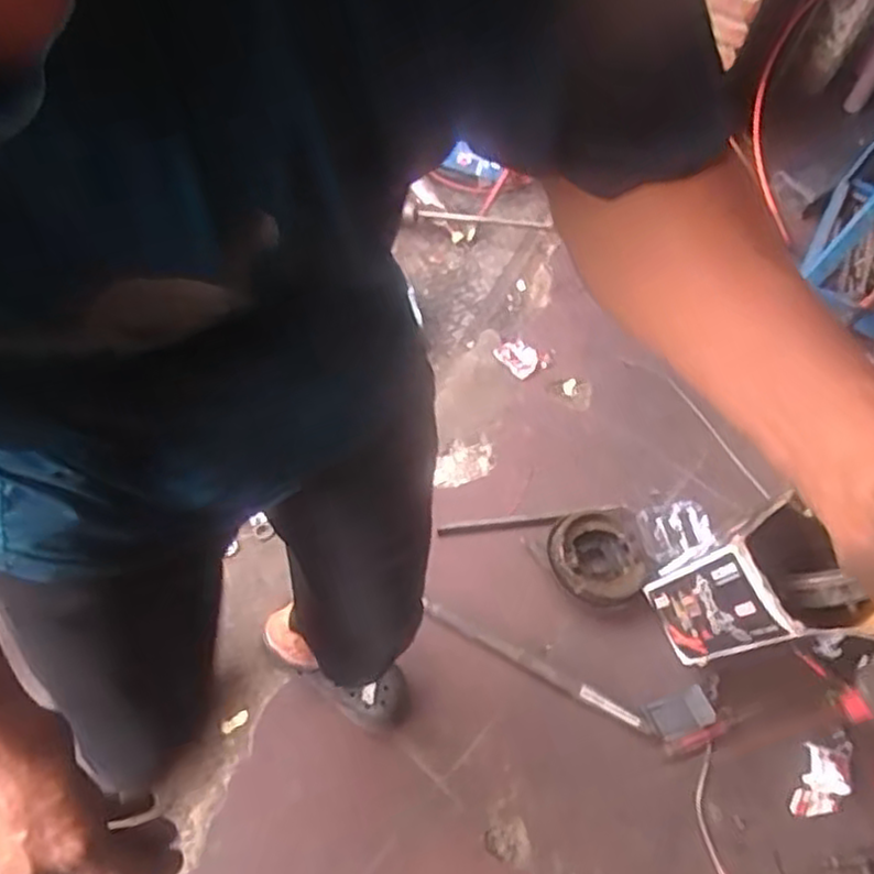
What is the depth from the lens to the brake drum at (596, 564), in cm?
135.0
